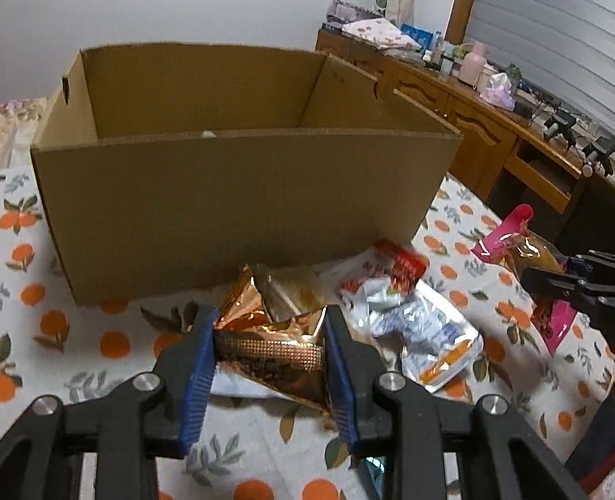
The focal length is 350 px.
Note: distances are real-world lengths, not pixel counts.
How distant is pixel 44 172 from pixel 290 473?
0.662 ft

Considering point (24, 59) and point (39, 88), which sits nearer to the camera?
point (24, 59)

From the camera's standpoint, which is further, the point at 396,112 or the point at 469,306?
the point at 396,112

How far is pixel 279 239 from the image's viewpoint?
0.803 ft

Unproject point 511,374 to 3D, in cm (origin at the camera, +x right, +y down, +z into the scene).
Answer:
(17.7, 10.8, 24.8)

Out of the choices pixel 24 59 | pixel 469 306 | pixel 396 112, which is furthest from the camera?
pixel 24 59

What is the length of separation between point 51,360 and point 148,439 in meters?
0.16

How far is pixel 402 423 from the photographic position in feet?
0.23

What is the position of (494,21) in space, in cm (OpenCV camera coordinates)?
(108.3, -122.2, 141.7)

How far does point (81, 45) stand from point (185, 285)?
1.98 metres

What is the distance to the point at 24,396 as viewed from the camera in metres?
0.14

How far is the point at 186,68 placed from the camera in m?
0.33

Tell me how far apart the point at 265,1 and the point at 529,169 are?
5.792ft

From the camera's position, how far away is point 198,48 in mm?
323

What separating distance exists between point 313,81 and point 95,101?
27.3 centimetres

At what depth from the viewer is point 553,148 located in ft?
3.54

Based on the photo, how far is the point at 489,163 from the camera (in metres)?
1.30

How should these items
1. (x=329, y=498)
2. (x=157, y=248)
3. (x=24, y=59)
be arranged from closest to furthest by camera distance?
(x=329, y=498), (x=157, y=248), (x=24, y=59)

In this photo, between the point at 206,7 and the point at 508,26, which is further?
the point at 206,7

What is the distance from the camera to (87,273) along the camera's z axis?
18.4 centimetres

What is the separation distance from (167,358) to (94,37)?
2.09m

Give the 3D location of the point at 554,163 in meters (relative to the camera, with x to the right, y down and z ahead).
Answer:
(1.090, -0.344, 1.200)

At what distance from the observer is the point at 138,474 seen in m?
0.05
